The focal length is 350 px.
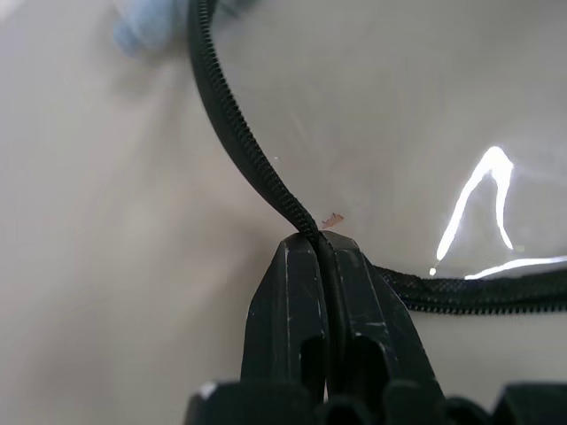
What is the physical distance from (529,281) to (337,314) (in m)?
0.057

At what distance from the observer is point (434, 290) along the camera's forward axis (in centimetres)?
8.9

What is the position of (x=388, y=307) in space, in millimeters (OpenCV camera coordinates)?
(20, 18, 65)

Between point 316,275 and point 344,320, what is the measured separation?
0.011m

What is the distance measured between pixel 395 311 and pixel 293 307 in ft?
0.063

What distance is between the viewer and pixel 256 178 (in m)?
0.085

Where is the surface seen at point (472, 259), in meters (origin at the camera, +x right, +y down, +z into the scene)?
(0.051, 0.013, 0.094)

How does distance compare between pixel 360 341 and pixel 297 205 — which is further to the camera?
pixel 297 205

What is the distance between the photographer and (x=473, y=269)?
0.094 meters

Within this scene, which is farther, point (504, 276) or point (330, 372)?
point (504, 276)

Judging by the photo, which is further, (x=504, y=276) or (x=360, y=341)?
(x=504, y=276)

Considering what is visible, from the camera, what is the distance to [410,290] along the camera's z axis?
91mm

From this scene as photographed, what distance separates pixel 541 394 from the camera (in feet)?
0.164

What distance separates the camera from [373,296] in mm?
67

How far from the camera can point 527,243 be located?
93 mm

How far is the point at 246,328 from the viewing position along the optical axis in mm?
63

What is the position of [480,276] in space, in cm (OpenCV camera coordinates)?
(5.3, 1.7, 9.3)

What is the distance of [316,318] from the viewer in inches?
2.40

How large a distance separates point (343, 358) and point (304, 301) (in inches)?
0.48
